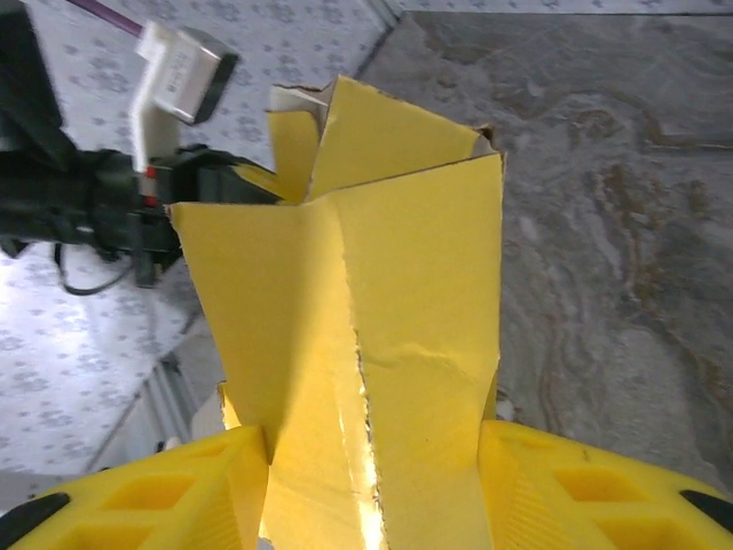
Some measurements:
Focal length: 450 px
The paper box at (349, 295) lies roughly 4.2 centimeters from the fingertips.
